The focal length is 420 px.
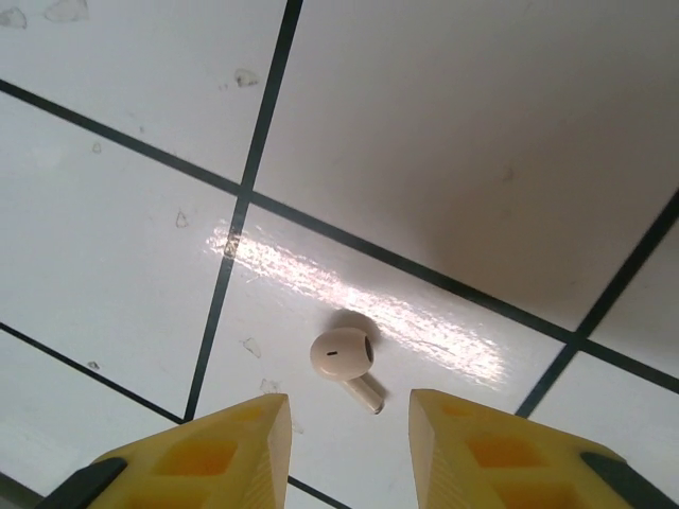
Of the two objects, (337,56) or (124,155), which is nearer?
(337,56)

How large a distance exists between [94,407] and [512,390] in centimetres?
16.6

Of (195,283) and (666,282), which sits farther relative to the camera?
(195,283)

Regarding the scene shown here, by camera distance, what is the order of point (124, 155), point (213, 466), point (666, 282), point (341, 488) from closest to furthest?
point (213, 466) → point (666, 282) → point (124, 155) → point (341, 488)

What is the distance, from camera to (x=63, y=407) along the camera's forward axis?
0.599 ft

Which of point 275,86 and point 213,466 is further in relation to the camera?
point 275,86

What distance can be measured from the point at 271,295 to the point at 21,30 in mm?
108

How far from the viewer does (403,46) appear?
0.320 feet

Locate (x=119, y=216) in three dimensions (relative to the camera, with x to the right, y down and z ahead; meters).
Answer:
(-0.073, -0.014, 0.138)

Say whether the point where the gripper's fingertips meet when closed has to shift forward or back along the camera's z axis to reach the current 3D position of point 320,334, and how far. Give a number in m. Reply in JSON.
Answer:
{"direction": "forward", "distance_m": 0.038}

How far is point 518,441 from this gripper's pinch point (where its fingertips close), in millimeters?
37

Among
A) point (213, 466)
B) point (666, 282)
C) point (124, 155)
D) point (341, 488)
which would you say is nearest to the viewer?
point (213, 466)

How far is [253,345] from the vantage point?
0.462ft

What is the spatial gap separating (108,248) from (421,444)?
4.77 inches

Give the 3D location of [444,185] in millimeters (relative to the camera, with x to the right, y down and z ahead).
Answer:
(27, -19, 106)

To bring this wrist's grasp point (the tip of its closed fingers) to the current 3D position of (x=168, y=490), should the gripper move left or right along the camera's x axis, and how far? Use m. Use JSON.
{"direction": "left", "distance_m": 0.026}

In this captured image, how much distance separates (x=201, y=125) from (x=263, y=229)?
34mm

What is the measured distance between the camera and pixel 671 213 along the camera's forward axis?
9.4 cm

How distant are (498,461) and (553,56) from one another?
83mm

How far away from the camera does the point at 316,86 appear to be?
10.6cm

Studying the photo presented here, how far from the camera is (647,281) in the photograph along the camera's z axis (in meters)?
0.101

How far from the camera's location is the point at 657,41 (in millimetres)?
85

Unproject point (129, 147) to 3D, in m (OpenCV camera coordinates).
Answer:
(-0.064, -0.034, 0.128)

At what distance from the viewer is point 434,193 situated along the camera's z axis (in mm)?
108

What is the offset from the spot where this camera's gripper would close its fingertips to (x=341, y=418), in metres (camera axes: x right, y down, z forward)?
(-0.001, 0.020, 0.048)

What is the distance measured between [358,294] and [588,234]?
61 millimetres

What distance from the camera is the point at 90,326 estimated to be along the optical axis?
0.524ft
